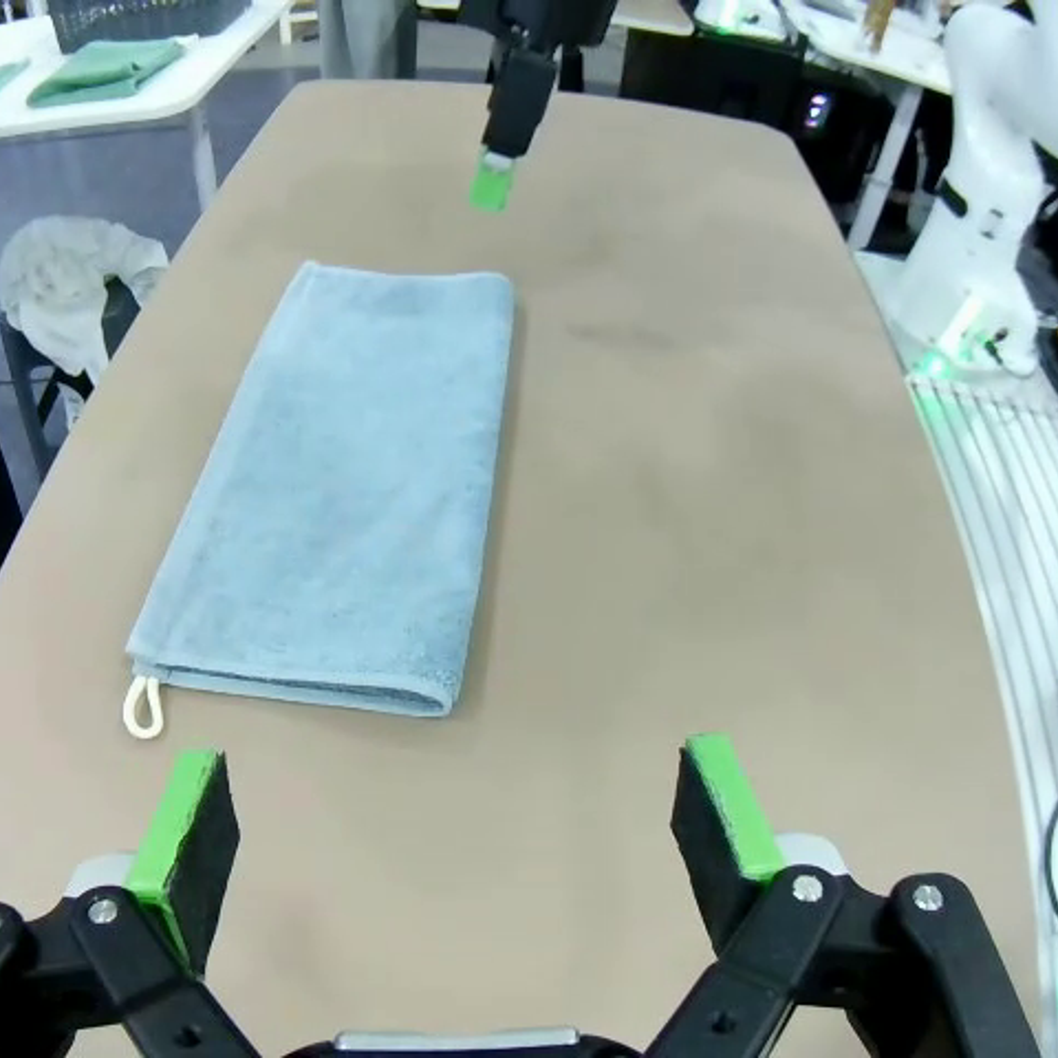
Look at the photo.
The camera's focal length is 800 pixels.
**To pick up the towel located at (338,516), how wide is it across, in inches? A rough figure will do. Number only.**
7

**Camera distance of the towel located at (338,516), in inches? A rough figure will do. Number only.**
18

